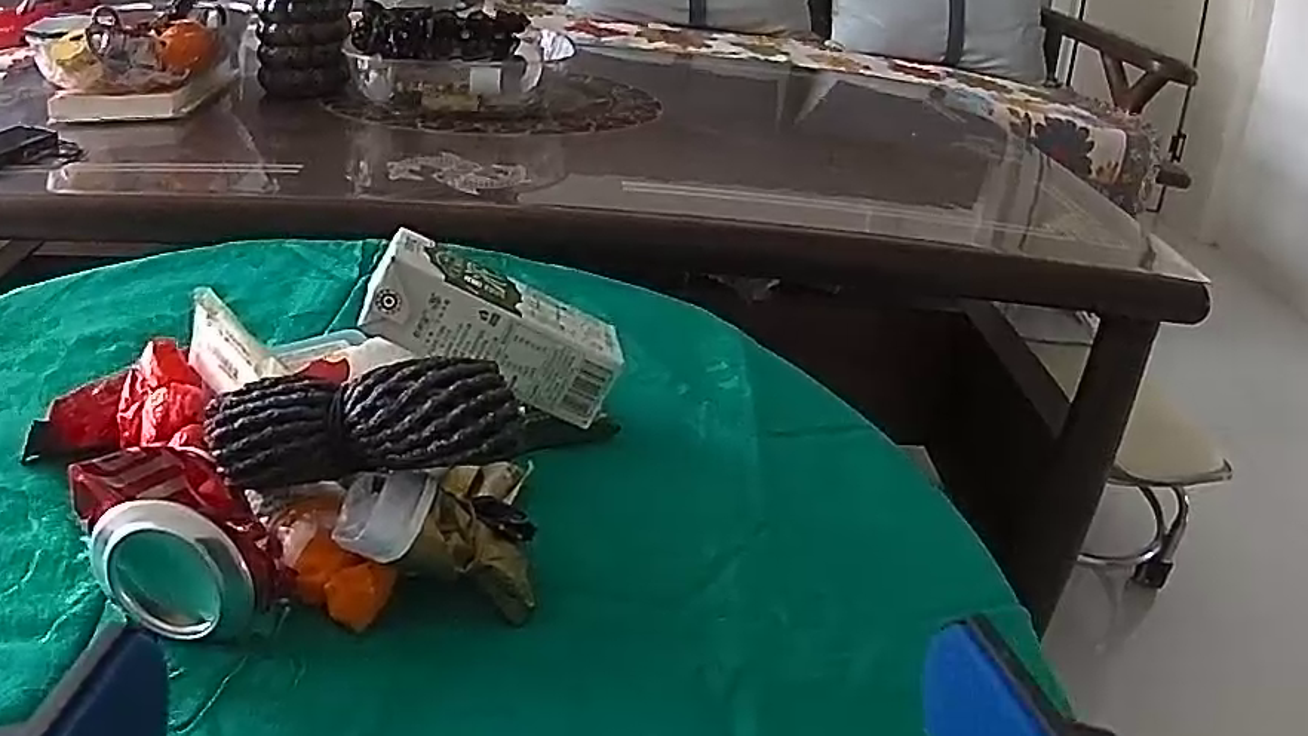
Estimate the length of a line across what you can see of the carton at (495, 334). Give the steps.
Real size ≈ 12.3 cm
Opposite edges: (371, 276), (610, 389)
Size in the image = sqrt((610 - 371)^2 + (389 - 276)^2) = 264 px
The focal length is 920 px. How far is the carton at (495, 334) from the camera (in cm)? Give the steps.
Depth = focal length * real size / size in the image = 920 * 12.3 / 264 = 42.9 cm
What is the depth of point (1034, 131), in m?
1.546
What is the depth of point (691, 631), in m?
0.343
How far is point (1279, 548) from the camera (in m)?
1.095
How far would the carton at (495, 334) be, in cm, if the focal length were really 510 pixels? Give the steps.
Depth = focal length * real size / size in the image = 510 * 12.3 / 264 = 23.8 cm
